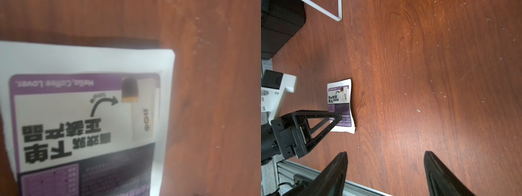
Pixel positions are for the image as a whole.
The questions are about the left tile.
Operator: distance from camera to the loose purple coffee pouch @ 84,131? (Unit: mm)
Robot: 87
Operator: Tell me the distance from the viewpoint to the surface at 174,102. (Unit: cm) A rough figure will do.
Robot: 13
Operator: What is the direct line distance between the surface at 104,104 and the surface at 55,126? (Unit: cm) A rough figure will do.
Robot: 3
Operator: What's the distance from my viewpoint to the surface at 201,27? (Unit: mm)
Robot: 127
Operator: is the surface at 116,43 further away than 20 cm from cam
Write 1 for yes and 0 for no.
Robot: 0
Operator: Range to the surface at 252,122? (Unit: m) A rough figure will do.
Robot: 0.19
